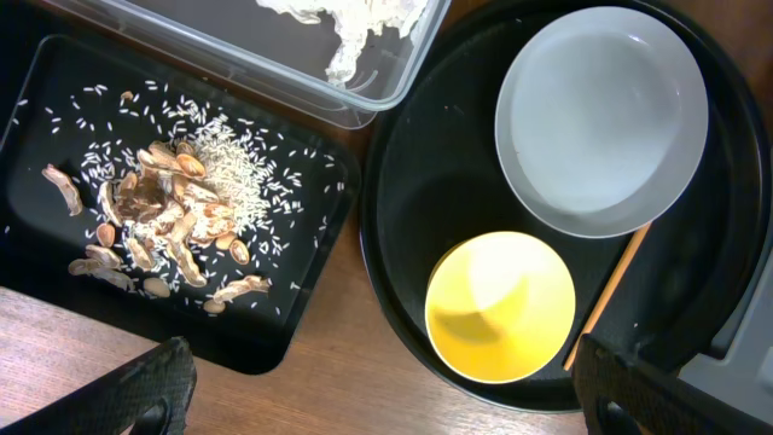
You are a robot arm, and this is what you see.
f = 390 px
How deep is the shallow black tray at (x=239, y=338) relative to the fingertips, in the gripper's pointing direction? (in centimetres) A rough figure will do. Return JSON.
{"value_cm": 18}
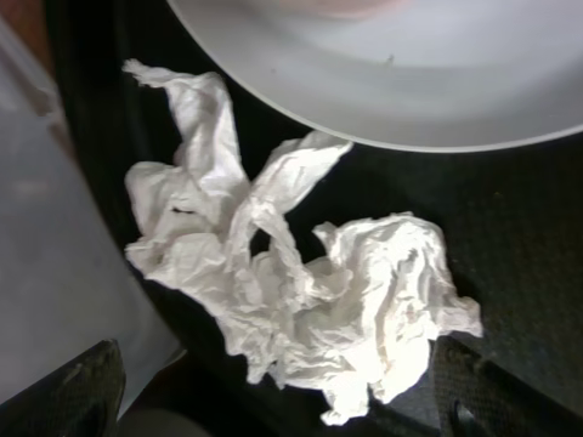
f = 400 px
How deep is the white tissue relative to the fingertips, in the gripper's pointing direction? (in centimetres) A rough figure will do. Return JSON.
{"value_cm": 3}
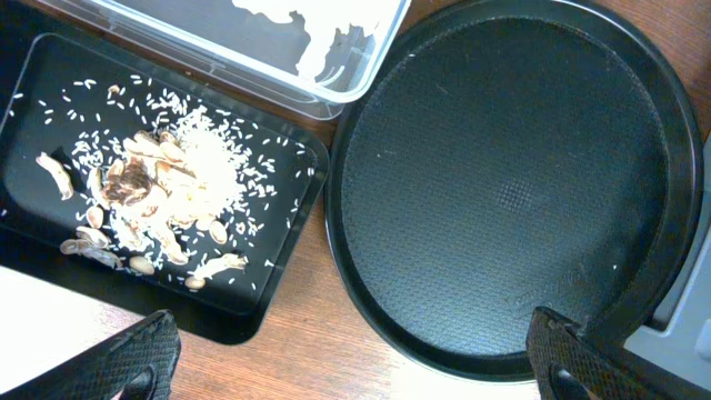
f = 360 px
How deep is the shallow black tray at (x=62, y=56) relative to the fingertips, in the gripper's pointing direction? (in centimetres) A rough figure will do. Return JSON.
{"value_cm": 24}
